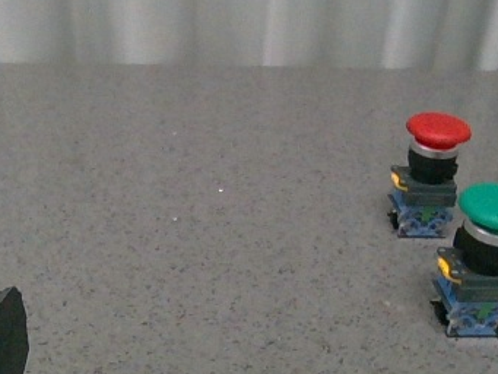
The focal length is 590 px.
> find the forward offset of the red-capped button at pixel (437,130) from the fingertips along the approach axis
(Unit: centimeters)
24.1
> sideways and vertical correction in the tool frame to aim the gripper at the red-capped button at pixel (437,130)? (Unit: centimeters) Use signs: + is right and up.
13.4, -8.0
